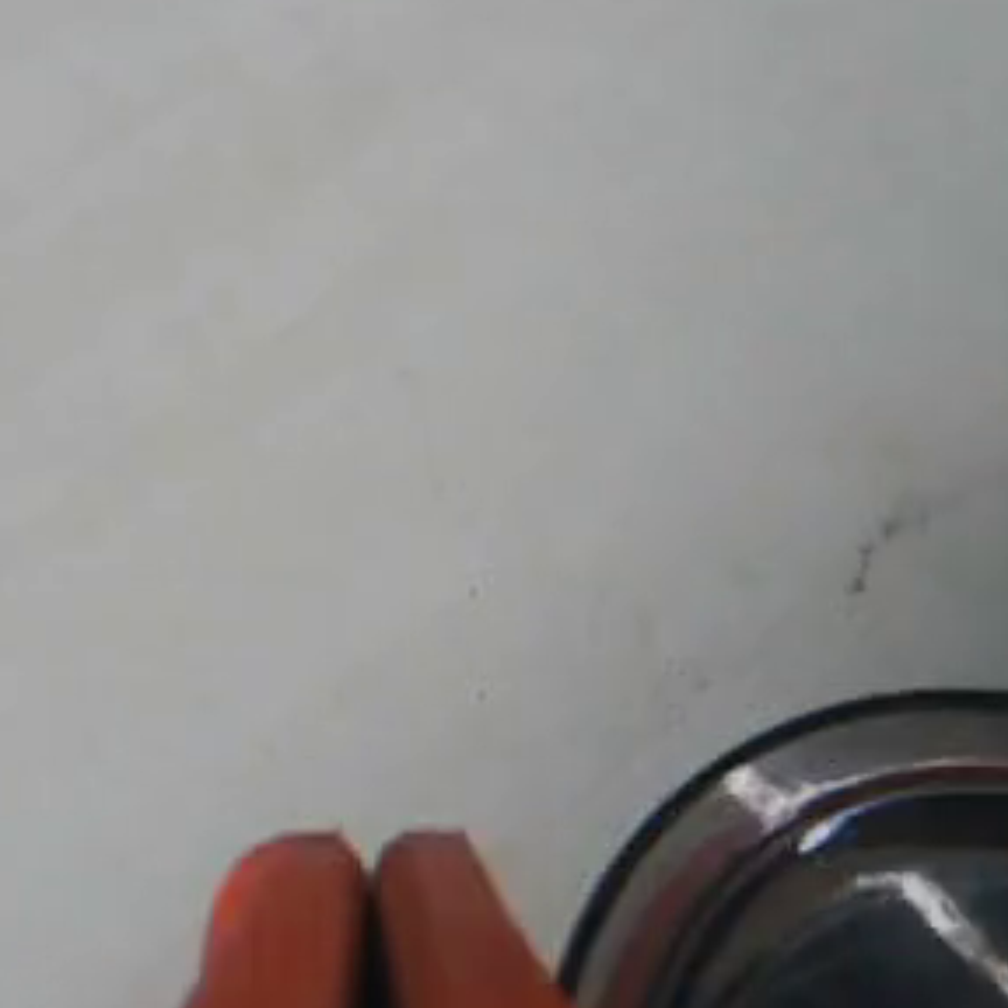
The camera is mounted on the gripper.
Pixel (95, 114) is 0.0 cm above the work surface.
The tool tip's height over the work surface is 10.8 cm.
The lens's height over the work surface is 23.1 cm.
